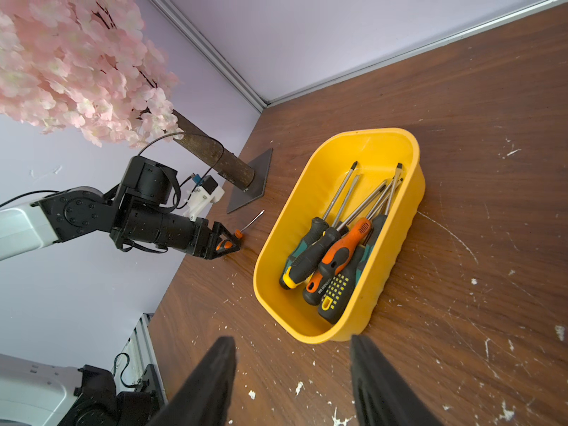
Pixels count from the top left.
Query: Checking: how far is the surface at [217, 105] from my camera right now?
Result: Approximately 75.3 cm.
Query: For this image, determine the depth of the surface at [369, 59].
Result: Approximately 49.4 cm.
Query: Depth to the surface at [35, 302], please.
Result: Approximately 57.5 cm.
